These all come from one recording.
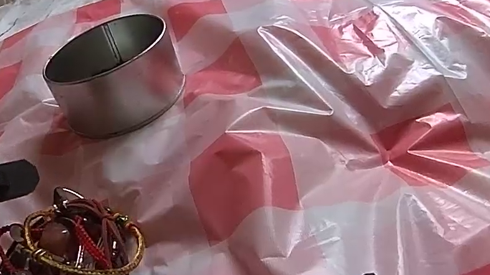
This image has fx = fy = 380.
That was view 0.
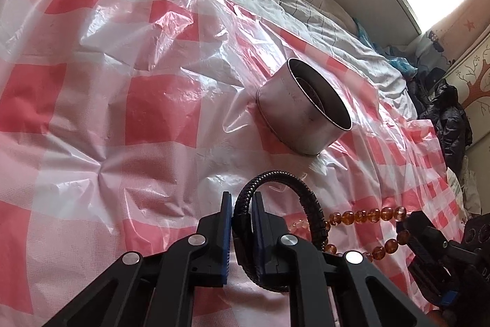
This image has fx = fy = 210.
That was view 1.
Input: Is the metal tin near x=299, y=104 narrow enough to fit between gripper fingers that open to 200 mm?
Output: yes
